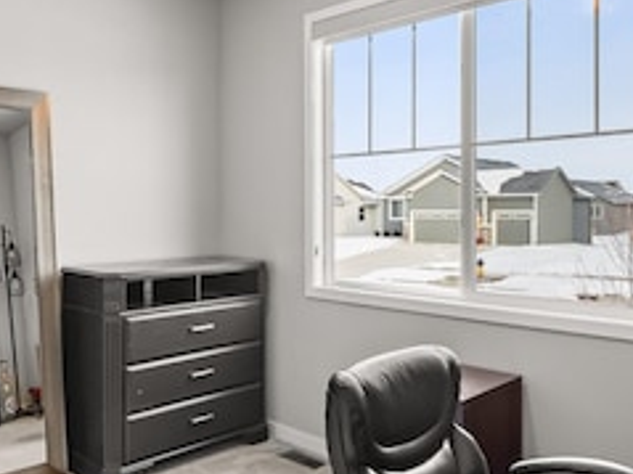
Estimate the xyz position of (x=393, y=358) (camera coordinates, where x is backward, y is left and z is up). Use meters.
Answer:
(-1.98, -0.20, -0.34)

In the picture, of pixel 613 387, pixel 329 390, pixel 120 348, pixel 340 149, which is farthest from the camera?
pixel 340 149

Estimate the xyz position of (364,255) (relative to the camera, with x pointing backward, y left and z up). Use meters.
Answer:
(-4.04, -0.25, -0.10)

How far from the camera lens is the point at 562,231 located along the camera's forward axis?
3.23m

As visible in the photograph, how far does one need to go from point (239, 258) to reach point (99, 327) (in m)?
1.22

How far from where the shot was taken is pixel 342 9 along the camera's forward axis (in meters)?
3.87

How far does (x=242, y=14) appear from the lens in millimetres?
4479

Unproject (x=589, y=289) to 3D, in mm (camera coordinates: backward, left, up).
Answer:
(-3144, -1154, -225)

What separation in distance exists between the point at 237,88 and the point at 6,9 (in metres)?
1.50

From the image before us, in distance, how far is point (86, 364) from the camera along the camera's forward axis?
3549mm

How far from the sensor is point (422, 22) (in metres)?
3.68

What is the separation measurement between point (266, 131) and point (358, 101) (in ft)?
2.12

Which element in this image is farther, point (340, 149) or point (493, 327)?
point (340, 149)

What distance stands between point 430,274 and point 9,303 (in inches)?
85.5

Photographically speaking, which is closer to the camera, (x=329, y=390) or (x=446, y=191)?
(x=329, y=390)

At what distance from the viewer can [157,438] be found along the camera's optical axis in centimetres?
362

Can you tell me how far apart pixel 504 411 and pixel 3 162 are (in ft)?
8.73

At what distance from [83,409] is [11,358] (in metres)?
0.45

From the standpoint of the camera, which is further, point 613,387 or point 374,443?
point 613,387

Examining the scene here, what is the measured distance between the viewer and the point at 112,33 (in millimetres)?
3992

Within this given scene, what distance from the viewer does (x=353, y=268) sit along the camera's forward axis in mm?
4078

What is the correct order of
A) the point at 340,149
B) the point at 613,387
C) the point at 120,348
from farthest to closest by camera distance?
the point at 340,149 > the point at 120,348 > the point at 613,387

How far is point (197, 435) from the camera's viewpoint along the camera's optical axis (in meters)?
3.82
